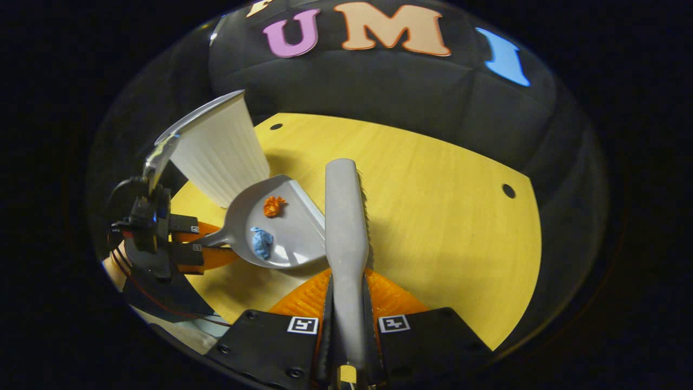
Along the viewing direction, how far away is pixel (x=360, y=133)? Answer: 0.447 m
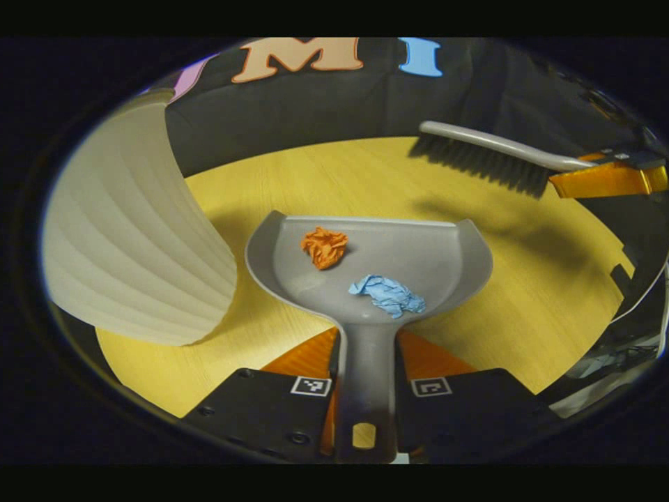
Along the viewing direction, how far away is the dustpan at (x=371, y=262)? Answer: 0.207 m
